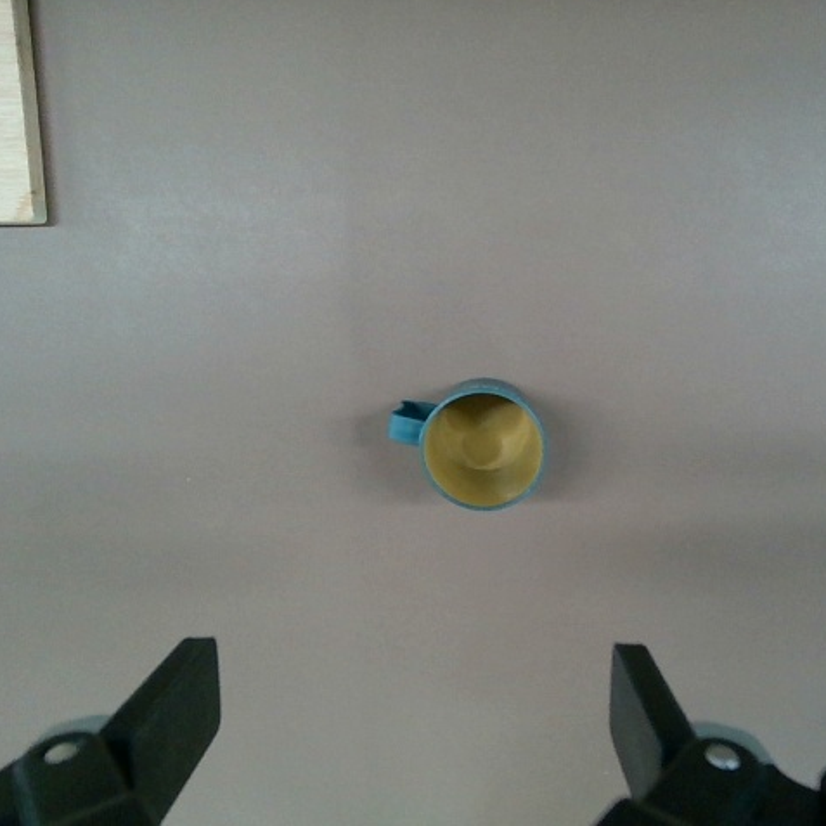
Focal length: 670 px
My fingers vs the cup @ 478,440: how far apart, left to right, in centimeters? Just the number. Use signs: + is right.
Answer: 2.5
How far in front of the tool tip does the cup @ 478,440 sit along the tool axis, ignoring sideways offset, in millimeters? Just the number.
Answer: 365
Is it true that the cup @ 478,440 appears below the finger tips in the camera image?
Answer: no
